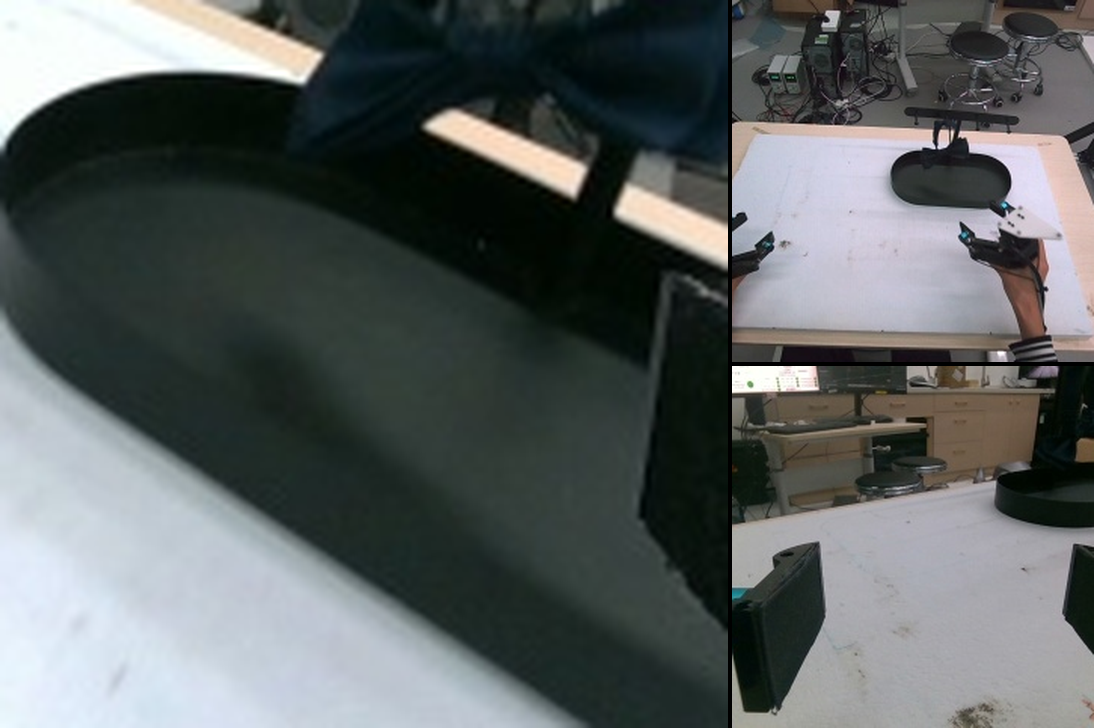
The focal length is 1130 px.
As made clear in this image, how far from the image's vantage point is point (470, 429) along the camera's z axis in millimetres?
312

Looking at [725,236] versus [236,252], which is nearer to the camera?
[236,252]

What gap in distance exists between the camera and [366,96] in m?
0.302

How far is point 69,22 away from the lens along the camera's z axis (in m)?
0.454

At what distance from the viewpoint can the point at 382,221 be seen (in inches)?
15.06

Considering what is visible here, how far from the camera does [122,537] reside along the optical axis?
25.0 centimetres

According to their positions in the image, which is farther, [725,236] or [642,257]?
[725,236]

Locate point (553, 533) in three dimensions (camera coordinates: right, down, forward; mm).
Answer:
(44, 40, 289)

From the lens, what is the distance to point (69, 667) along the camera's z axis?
0.722 ft

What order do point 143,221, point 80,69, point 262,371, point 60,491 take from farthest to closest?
point 80,69 > point 143,221 > point 262,371 > point 60,491

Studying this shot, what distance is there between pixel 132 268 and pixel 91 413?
66mm

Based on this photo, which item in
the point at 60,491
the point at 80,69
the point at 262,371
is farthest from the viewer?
the point at 80,69

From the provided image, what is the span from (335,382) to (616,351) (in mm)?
94

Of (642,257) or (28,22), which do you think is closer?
(642,257)

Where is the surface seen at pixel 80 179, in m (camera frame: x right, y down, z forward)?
(-0.091, -0.060, 0.353)

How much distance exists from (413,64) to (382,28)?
0.014 metres

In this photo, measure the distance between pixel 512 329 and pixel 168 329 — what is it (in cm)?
10.6

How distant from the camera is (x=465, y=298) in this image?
1.182 feet

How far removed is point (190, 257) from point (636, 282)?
0.444ft

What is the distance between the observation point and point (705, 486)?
0.346 ft

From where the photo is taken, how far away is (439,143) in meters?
0.375

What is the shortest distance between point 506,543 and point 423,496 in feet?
0.072

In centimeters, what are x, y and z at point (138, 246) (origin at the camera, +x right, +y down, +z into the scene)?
(-6.9, -3.5, 33.6)
